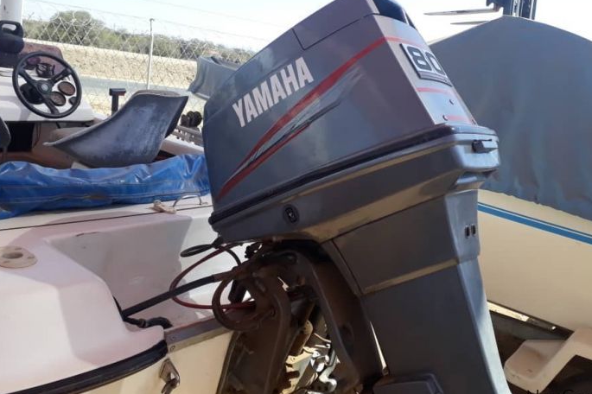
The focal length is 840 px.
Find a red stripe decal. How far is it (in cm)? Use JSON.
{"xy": [296, 111], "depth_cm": 190.8}
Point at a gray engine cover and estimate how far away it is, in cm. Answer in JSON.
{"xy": [326, 100], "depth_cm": 187.2}
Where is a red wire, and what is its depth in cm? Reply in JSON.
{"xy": [194, 266], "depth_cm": 214.1}
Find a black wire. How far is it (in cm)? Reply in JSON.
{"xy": [168, 295], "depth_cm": 200.4}
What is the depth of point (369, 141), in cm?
178.0
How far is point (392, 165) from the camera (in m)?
1.729
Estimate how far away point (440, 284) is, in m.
1.757
